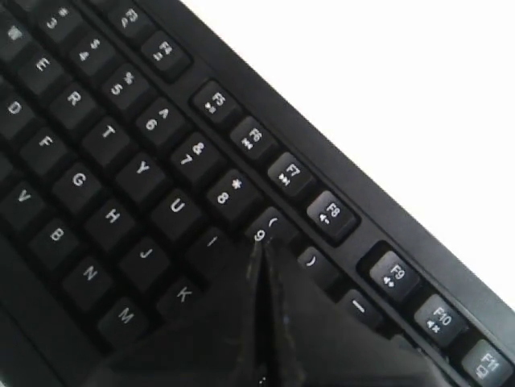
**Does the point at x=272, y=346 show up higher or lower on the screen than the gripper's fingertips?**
lower

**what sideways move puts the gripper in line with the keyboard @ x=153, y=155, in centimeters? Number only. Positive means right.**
-3.9

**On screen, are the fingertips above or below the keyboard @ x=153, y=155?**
below

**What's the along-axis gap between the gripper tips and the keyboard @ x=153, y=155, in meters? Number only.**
0.040

